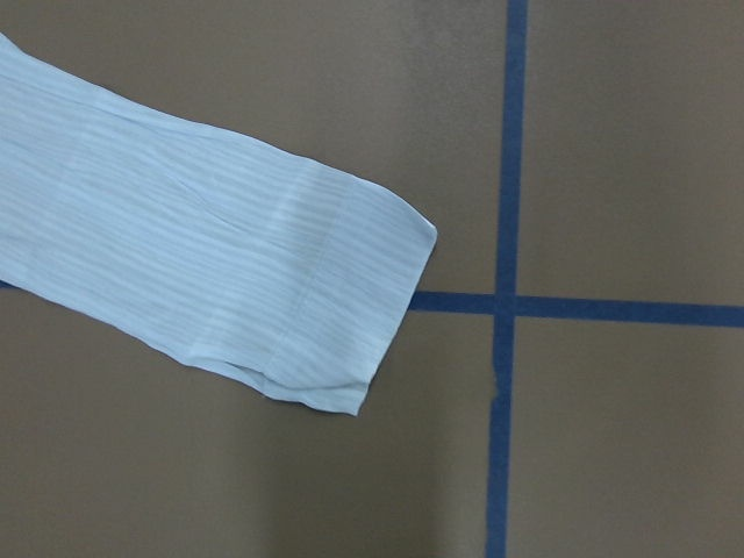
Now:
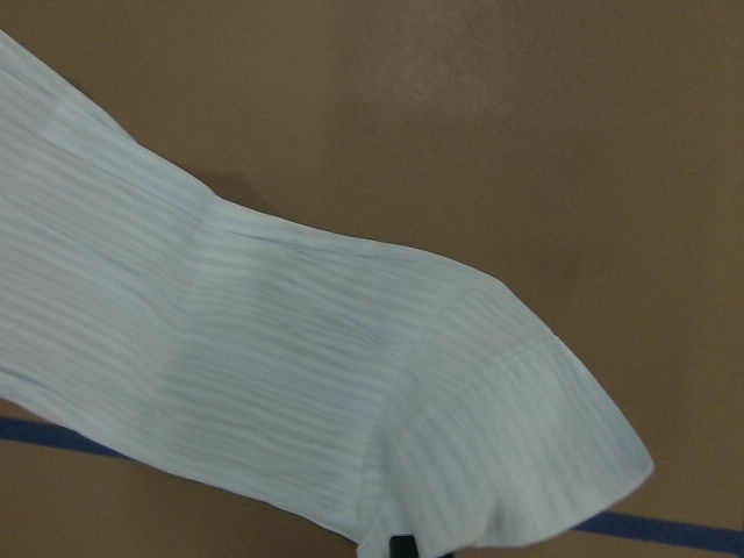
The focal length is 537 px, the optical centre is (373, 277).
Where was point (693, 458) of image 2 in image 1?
[452, 239]
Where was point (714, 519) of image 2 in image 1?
[475, 287]
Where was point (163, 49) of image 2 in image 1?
out of view
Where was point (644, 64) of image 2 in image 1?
out of view
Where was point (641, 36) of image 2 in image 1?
out of view
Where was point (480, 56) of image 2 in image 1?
out of view
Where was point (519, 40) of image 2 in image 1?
out of view
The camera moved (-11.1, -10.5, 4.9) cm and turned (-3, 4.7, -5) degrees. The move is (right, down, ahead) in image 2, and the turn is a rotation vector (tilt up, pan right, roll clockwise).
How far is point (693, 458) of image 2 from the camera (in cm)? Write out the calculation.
Match in image 1: (452, 239)
Lens distortion: small
Without the rotation = (452, 239) rotated by (3, -4.7, 5) degrees = (412, 216)
Shift in x = 412 - 693 = -281 px
Pixels from centre = 412 - 373 = 39 px
Depth = (focal length * move right - pixels from centre * move ahead) / shift = (537 * (-11.1) - 39 * 4.9) / (-281) = (-5960.7 - 191.1) / (-281) = -6151.8 / (-281) = 21.9 cm
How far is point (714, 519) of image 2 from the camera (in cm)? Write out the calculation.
Match in image 1: (475, 287)
Lens distortion: small
Without the rotation = (475, 287) rotated by (3, -4.7, 5) degrees = (430, 266)
Shift in x = 430 - 714 = -284 px
Pixels from centre = 430 - 373 = 57 px
Depth = (focal length * move right - pixels from centre * move ahead) / shift = (537 * (-11.1) - 57 * 4.9) / (-284) = (-5960.7 - 279.3) / (-284) = -6240 / (-284) = 22.0 cm
